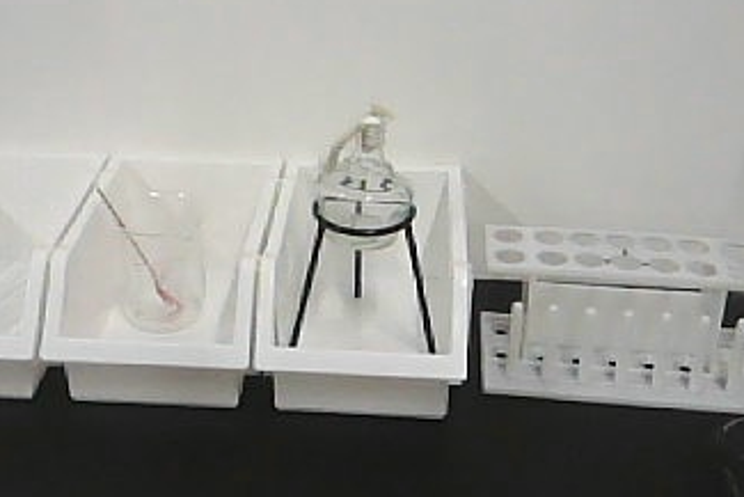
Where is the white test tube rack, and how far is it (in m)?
(603, 314), 0.900 m
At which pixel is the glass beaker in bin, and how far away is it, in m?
(163, 232), 1.015 m
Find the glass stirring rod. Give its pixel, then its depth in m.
(165, 294), 0.966 m
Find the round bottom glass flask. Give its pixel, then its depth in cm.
(365, 202), 90.4 cm
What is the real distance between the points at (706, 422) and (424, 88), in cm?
35.0
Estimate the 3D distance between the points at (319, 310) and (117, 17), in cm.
30.4
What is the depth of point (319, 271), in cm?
101.6
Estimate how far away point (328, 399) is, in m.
0.845
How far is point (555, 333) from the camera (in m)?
0.900
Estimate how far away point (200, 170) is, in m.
1.001
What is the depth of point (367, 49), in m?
0.955
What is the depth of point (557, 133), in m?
0.961
